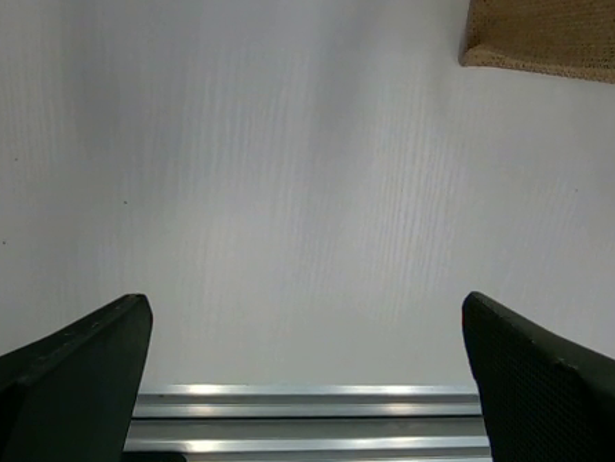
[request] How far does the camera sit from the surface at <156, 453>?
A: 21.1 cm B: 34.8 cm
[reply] B
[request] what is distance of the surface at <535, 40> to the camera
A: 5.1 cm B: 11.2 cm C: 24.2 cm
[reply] C
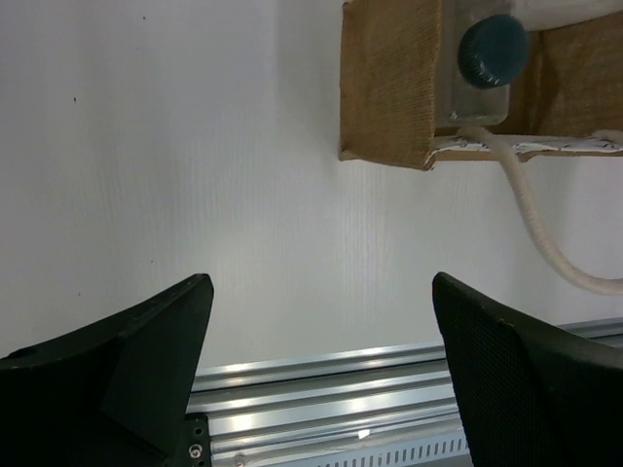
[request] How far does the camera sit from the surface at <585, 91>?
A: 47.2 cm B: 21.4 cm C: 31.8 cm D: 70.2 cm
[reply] C
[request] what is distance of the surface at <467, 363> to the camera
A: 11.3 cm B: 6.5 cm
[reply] A
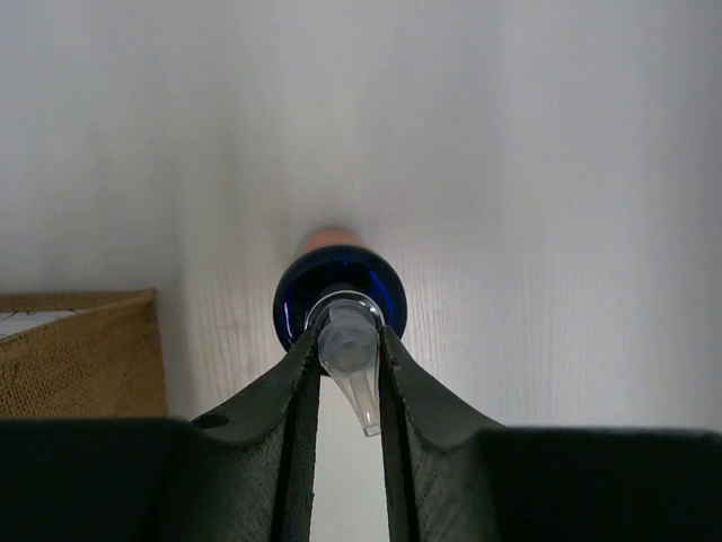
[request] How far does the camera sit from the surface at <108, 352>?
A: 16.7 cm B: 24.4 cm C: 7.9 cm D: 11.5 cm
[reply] B
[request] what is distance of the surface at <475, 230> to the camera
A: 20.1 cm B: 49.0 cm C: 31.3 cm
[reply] C
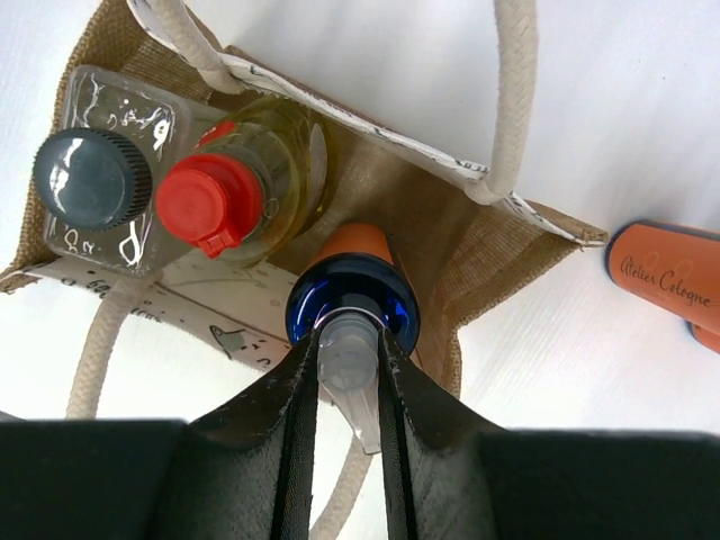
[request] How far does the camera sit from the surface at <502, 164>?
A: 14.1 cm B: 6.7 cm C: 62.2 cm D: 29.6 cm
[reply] A
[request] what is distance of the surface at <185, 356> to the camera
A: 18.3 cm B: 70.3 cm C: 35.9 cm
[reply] C
